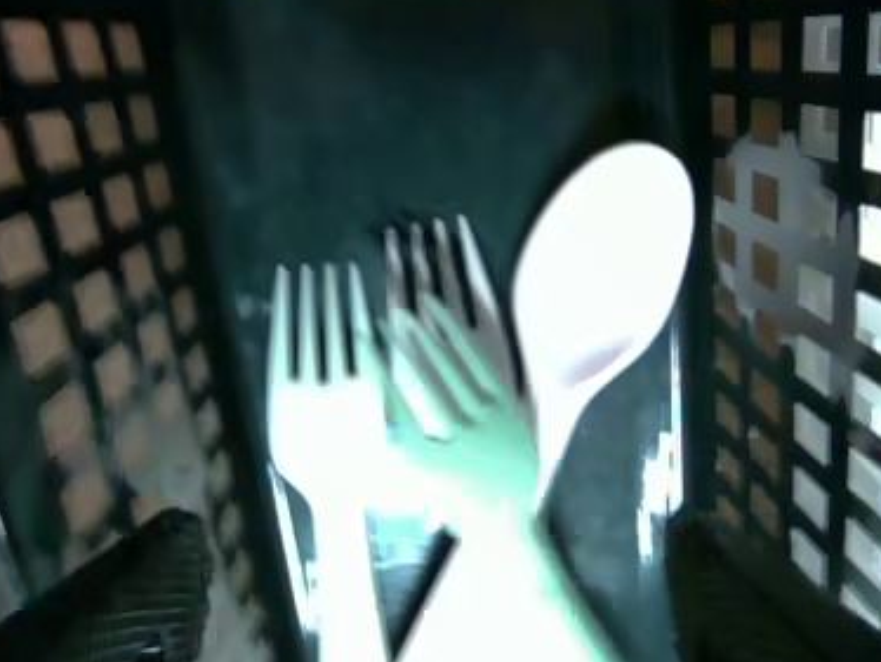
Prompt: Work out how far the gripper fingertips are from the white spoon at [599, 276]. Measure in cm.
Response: Approx. 8.4 cm.

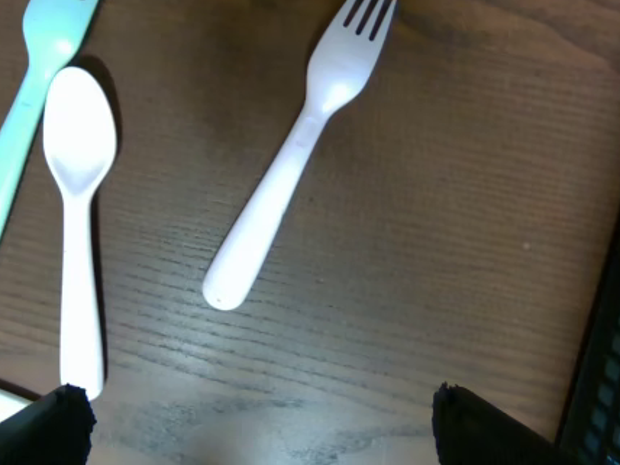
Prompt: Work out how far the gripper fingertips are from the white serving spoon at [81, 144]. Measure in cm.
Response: Approx. 15.7 cm.

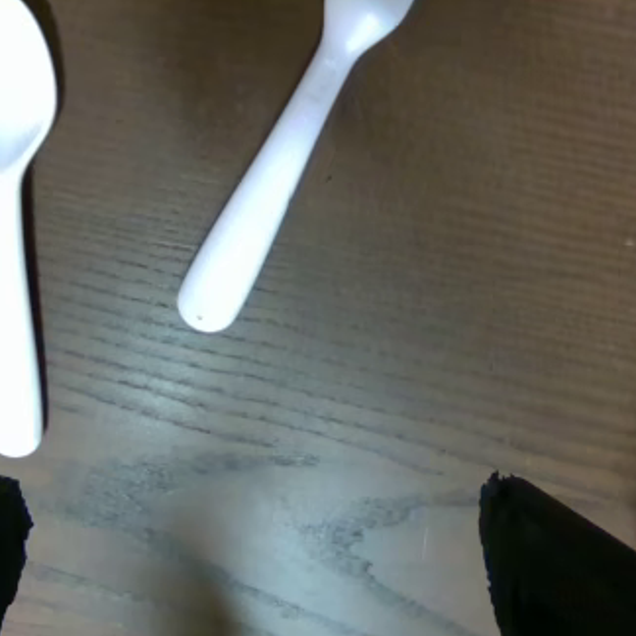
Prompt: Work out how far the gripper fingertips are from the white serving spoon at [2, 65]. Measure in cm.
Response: Approx. 16.2 cm.

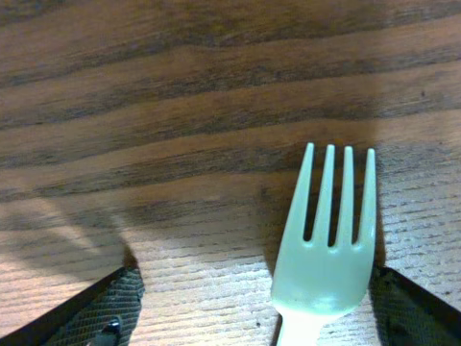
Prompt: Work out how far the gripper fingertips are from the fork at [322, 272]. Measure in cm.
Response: Approx. 2.6 cm.

